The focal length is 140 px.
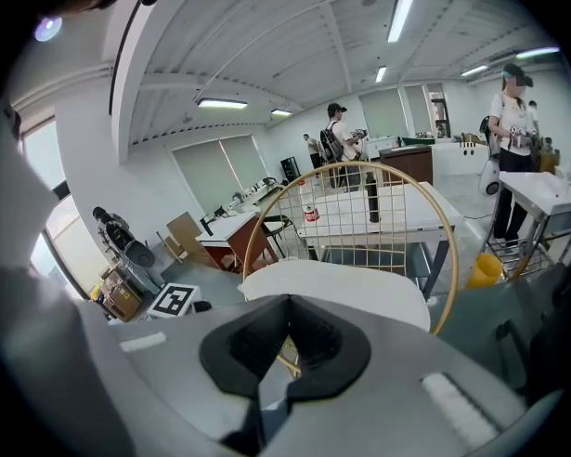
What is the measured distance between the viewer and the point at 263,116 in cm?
450.2

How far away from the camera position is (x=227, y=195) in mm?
4296

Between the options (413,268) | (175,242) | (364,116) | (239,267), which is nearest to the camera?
(413,268)

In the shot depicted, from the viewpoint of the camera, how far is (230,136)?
4205 mm

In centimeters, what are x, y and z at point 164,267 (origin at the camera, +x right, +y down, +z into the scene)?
(-244.8, 77.7, 229.7)

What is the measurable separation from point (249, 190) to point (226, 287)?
4273 millimetres

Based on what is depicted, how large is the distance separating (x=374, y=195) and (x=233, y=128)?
18.410ft

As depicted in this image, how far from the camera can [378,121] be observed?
3.628 meters

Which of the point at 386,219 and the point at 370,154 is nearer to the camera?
the point at 386,219

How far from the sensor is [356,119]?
387.5 centimetres

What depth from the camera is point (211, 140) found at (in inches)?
141.25

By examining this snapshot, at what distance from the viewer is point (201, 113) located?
2.422 metres

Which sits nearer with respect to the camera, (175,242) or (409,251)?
(409,251)

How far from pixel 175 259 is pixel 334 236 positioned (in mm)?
3238

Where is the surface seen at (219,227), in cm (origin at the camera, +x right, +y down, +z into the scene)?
(-63.8, -1.4, 129.0)

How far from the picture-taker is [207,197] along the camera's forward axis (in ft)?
11.951

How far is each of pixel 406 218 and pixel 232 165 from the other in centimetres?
509.9

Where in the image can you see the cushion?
(354, 290)
